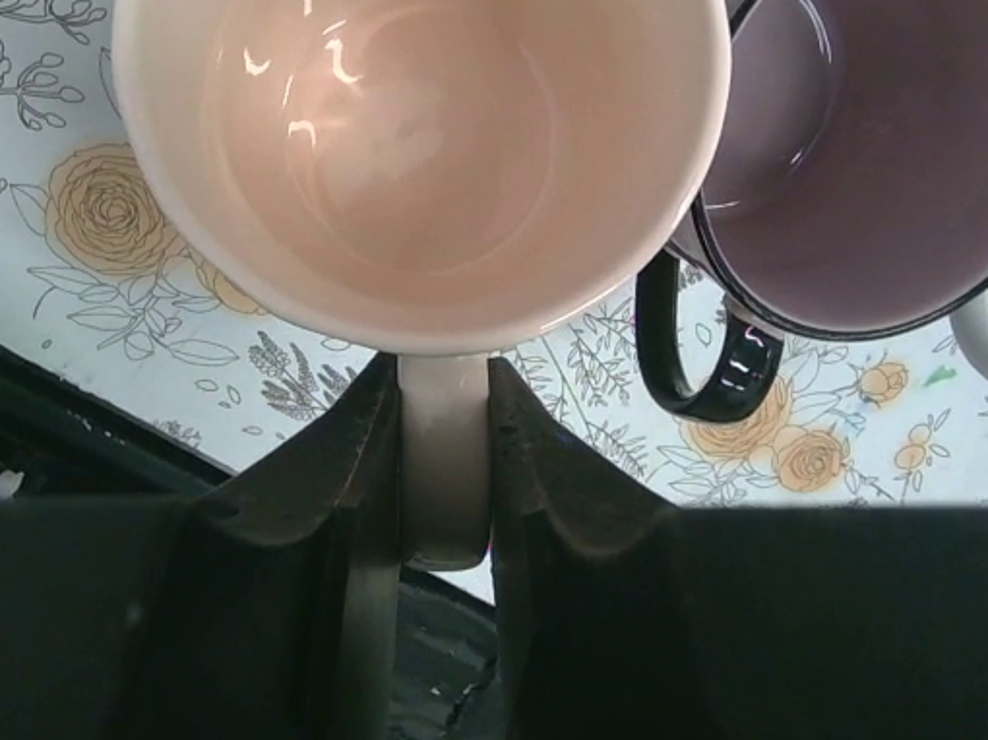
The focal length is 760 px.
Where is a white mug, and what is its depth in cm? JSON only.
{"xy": [421, 43], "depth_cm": 13.7}
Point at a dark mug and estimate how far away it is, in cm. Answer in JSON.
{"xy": [899, 150], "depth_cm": 19.2}
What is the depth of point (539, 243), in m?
0.125
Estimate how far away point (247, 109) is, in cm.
12.5
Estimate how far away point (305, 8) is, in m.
0.129
